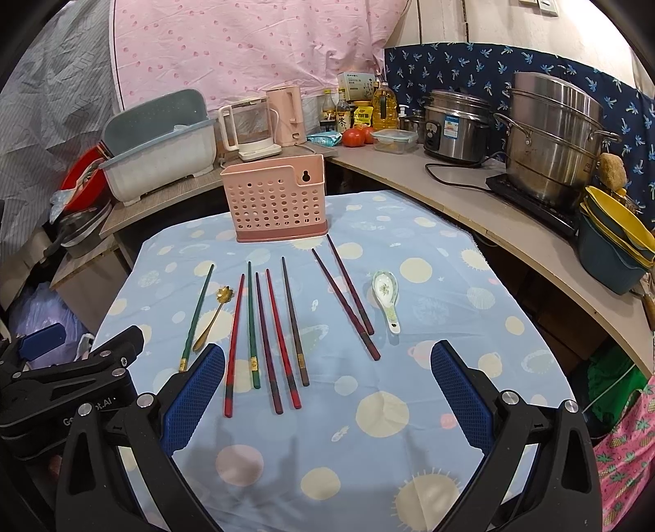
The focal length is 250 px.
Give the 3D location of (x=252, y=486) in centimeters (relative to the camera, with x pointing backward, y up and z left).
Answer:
(-16.9, -19.9, 7.2)

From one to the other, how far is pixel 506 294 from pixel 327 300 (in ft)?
0.95

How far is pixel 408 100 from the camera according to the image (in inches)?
41.72

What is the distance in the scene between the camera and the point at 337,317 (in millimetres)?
330

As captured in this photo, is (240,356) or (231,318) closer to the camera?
(240,356)

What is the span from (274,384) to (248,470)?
0.337 ft

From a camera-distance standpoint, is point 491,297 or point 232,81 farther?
point 232,81

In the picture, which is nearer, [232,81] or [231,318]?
[231,318]

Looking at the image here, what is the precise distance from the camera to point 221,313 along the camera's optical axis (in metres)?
0.34

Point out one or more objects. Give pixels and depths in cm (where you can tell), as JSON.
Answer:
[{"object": "rice cooker", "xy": [457, 125], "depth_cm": 64.6}, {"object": "curved counter", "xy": [491, 205], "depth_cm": 51.4}, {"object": "white ceramic spoon", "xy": [387, 299], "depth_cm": 34.9}, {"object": "steel steamer pot", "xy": [553, 139]}, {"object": "gold flower-bowl spoon", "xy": [224, 295], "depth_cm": 36.0}, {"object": "pink perforated utensil holder", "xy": [279, 201], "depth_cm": 43.9}]

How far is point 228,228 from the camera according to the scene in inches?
21.15

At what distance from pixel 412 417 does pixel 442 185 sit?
58.4cm

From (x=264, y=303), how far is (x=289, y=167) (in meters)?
0.23

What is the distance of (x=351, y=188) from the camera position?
974 millimetres

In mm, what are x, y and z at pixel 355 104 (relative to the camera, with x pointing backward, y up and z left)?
(-1058, 856, -130)

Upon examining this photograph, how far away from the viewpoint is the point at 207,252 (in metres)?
0.47

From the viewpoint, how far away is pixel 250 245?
477 millimetres

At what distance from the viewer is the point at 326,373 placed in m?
0.27
